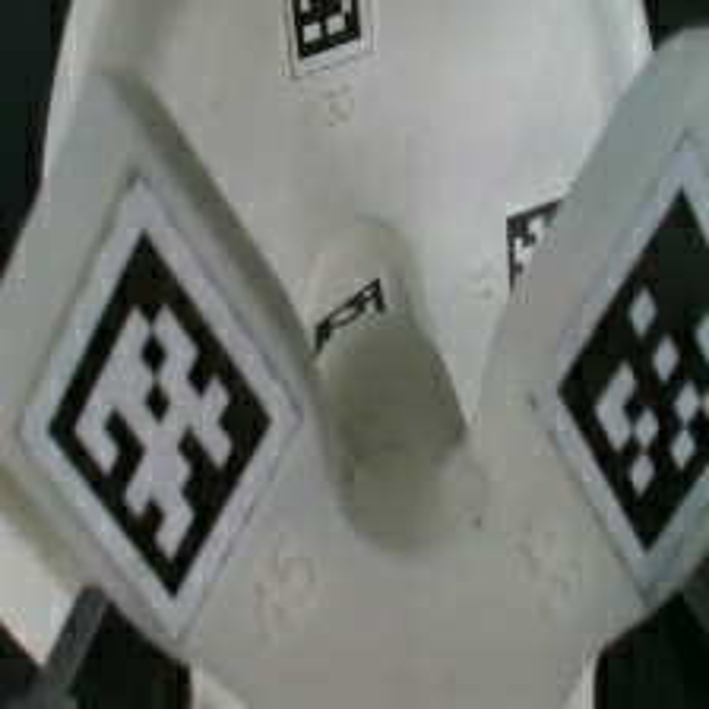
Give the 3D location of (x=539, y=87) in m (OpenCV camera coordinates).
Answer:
(0.060, -0.049, 0.166)

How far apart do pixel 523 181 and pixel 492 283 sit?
0.073 feet

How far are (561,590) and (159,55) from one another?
5.62 inches

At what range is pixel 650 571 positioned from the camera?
0.216ft

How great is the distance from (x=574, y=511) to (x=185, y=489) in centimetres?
4.8

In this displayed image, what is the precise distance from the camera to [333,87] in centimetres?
16.1

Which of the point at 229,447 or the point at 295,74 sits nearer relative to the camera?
the point at 229,447

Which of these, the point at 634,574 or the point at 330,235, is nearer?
the point at 634,574

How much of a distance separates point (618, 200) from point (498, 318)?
12.8 centimetres

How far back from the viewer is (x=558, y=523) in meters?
0.064

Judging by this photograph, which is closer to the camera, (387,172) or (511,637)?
(511,637)

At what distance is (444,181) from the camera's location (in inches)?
6.72

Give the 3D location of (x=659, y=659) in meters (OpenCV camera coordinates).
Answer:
(0.042, 0.024, 0.070)

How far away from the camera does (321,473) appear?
6.2 cm

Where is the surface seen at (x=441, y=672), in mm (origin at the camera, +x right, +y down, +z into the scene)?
(11, 25, 68)

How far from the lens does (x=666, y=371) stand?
6.0 centimetres

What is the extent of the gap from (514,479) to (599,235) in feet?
0.063

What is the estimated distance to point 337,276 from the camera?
157mm

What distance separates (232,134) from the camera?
0.162 metres

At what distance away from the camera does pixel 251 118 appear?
0.161m
